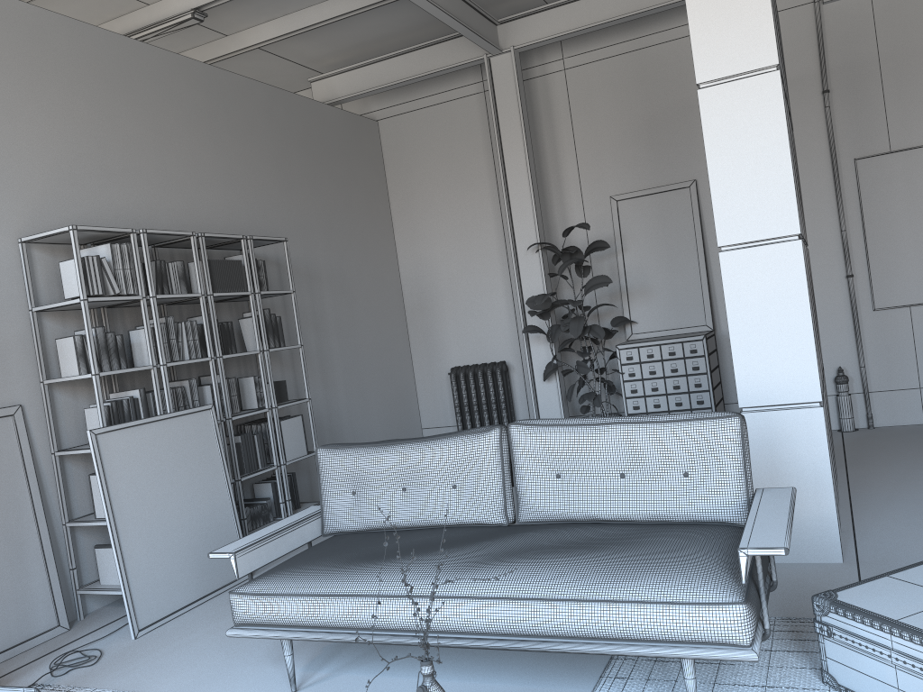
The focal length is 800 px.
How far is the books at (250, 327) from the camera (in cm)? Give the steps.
Opposite edges: (264, 308), (270, 348)
Real size ≈ 30.0 cm
Size in pixels = √((270 - 264)² + (348 - 308)²) = 40 px
Distance from the camera = focal length · real size / size in pixels = 800 · 30.0 / 40 = 600.0 cm
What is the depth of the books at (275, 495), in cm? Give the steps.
Opposite edges: (267, 479), (280, 515)
Real size ≈ 29.7 cm
Size in pixels = √((280 - 267)² + (515 - 479)²) = 38 px
Distance from the camera = focal length · real size / size in pixels = 800 · 29.7 / 38 = 625.3 cm
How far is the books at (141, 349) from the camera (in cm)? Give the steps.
Opposite edges: (137, 328), (144, 366)
Real size ≈ 24.6 cm
Size in pixels = √((144 - 137)² + (366 - 328)²) = 39 px
Distance from the camera = focal length · real size / size in pixels = 800 · 24.6 / 39 = 504.6 cm
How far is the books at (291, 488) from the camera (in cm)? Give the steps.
Opposite edges: (288, 473), (295, 512)
Real size ≈ 30.4 cm
Size in pixels = √((295 - 288)² + (512 - 473)²) = 40 px
Distance from the camera = focal length · real size / size in pixels = 800 · 30.4 / 40 = 608.0 cm
